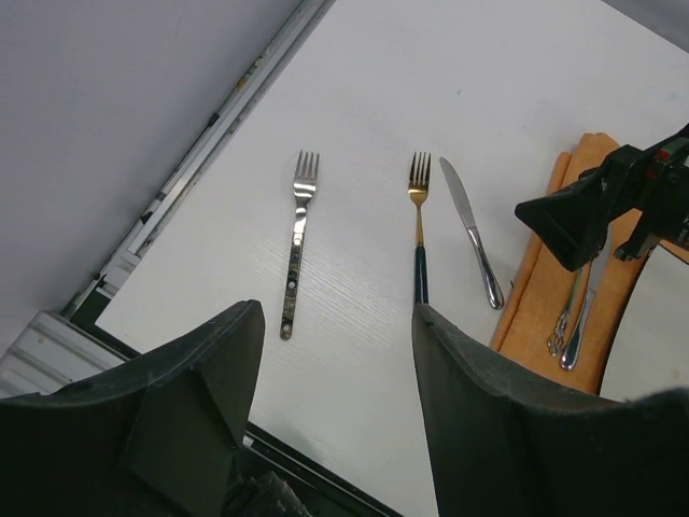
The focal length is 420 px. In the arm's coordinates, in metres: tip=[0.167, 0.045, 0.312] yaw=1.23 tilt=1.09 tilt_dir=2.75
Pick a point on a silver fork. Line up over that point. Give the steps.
Silver fork: pixel (307, 164)
Going straight down, the gripper lands at: (320, 334)
Gap right in the image ~ -0.019 m
Gap up in the image ~ 0.191 m
Image right, in the arm's axes = (cos(yaw), sin(yaw)) = (cos(1.23), sin(1.23)) = (0.334, 0.942)
Image up, in the arm's axes = (-sin(yaw), cos(yaw)) = (-0.942, 0.334)
Move = gap right * image right + gap up * image up = -0.019 * (0.334, 0.942) + 0.191 * (-0.942, 0.334) = (-0.186, 0.046) m
Target = tip + move = (0.167, 0.045) + (-0.186, 0.046) = (-0.019, 0.091) m
Distance to move = sqrt((-0.186)**2 + 0.046**2) = 0.192 m
Already lined up (within 0.02 m)? 0.192 >= 0.02, so no
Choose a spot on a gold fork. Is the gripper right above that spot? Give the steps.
Gold fork: pixel (420, 177)
Going straight down, the gripper lands at: (320, 334)
Gap right in the image ~ 0.112 m
Gap up in the image ~ 0.183 m
Image right, in the arm's axes = (cos(yaw), sin(yaw)) = (cos(1.23), sin(1.23)) = (0.334, 0.942)
Image up, in the arm's axes = (-sin(yaw), cos(yaw)) = (-0.942, 0.334)
Move = gap right * image right + gap up * image up = 0.112 * (0.334, 0.942) + 0.183 * (-0.942, 0.334) = (-0.135, 0.167) m
Target = tip + move = (0.167, 0.045) + (-0.135, 0.167) = (0.032, 0.212) m
Distance to move = sqrt((-0.135)**2 + 0.167**2) = 0.215 m
Lined up (within 0.02 m)? 0.215 >= 0.02, so no
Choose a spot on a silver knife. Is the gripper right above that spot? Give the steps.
Silver knife: pixel (496, 301)
Going straight down, the gripper lands at: (320, 334)
Gap right in the image ~ 0.196 m
Gap up in the image ~ 0.039 m
Image right, in the arm's axes = (cos(yaw), sin(yaw)) = (cos(1.23), sin(1.23)) = (0.334, 0.942)
Image up, in the arm's axes = (-sin(yaw), cos(yaw)) = (-0.942, 0.334)
Move = gap right * image right + gap up * image up = 0.196 * (0.334, 0.942) + 0.039 * (-0.942, 0.334) = (0.029, 0.198) m
Target = tip + move = (0.167, 0.045) + (0.029, 0.198) = (0.196, 0.243) m
Distance to move = sqrt(0.029**2 + 0.198**2) = 0.200 m
Lined up (within 0.02 m)? 0.200 >= 0.02, so no
